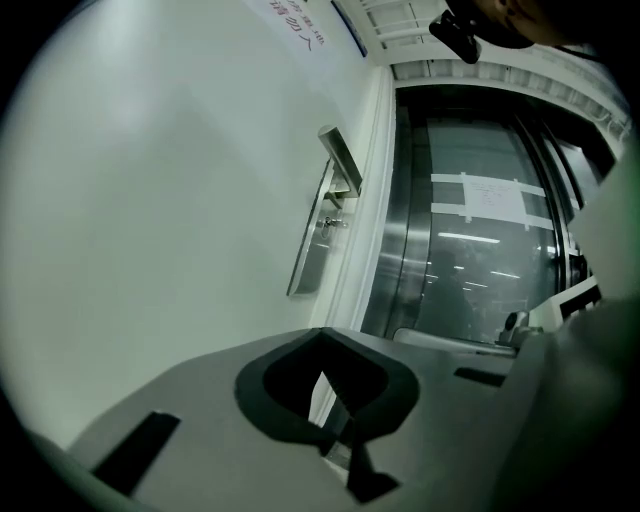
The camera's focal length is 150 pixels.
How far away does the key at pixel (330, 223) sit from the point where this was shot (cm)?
approx. 26.9 cm
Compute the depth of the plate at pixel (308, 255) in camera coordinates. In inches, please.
approx. 9.6 in
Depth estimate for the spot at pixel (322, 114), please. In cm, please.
approx. 22.3 cm
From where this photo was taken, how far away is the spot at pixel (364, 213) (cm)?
approx. 33.3 cm
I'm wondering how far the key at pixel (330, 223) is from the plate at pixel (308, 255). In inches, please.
approx. 2.9 in
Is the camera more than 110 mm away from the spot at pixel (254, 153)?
yep
